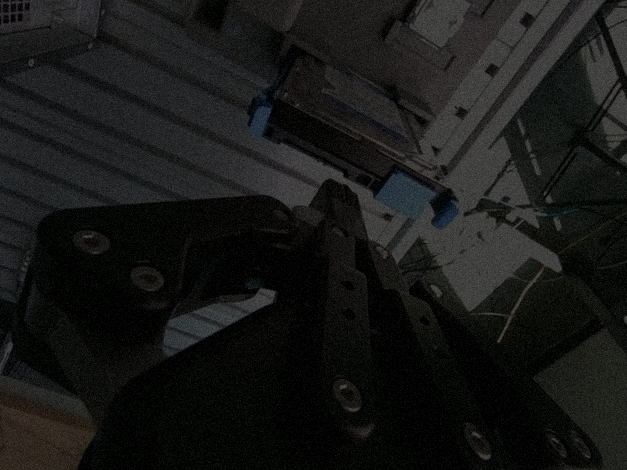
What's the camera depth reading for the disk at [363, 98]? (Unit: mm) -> 253mm.
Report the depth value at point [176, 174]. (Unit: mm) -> 384mm.
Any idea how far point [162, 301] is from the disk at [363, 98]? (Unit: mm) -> 218mm.
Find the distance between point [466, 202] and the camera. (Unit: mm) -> 1305mm.
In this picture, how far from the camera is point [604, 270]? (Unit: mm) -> 1391mm.
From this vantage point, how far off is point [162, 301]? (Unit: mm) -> 69mm.
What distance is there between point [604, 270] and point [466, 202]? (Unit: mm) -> 597mm.
